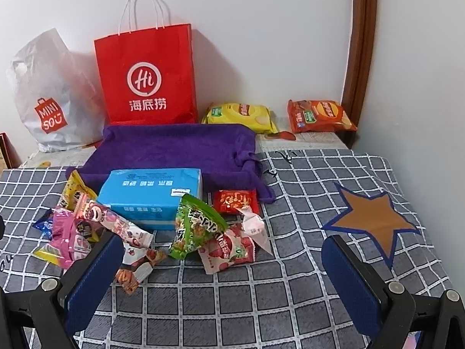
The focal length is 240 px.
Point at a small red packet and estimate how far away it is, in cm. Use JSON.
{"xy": [235, 201], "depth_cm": 36.3}
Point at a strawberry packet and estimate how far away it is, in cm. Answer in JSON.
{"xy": [227, 248], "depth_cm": 29.2}
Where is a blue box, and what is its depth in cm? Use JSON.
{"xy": [152, 196], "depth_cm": 31.7}
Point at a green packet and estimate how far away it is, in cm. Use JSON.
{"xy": [196, 227], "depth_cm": 27.4}
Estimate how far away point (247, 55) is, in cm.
58.9
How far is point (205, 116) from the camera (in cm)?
59.9
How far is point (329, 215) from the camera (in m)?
0.352
